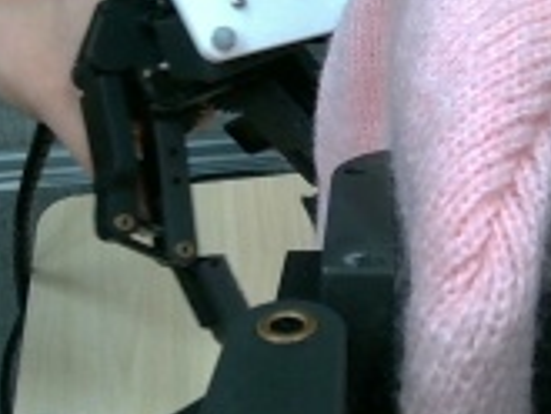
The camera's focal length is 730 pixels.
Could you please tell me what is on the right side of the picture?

It is a pink knitted item, possibly a sleeve or another piece of knitwear.

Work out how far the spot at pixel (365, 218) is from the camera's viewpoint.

Around 3.5 inches.

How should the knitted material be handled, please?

Gently, without snagging the yarn.

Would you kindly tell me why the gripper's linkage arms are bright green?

They aren't green; they're black.

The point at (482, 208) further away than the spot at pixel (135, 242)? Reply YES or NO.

NO

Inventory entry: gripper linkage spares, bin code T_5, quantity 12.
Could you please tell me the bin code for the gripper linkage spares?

T_5

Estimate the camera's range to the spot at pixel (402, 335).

That's 3.1 inches.

